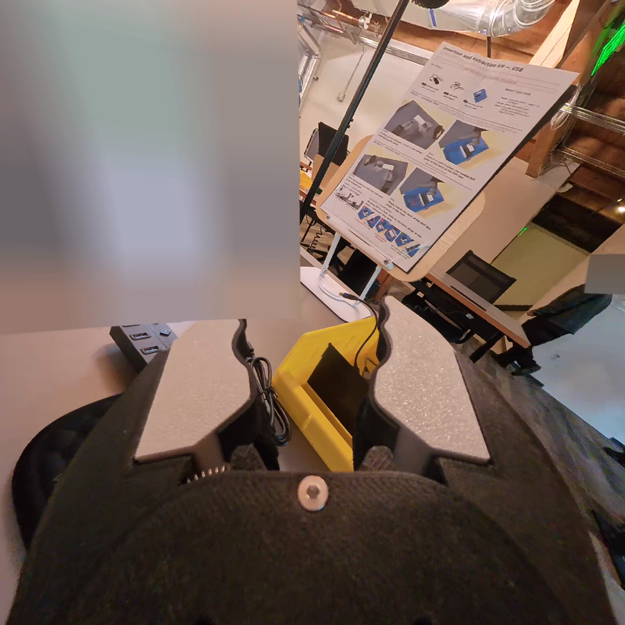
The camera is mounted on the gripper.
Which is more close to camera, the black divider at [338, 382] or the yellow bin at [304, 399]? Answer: The yellow bin
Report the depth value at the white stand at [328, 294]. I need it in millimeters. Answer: 678mm
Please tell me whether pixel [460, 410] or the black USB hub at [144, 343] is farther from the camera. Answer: The black USB hub at [144, 343]
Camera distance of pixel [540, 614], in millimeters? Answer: 37mm
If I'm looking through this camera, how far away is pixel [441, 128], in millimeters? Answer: 556mm
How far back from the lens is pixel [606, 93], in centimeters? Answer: 343.4cm
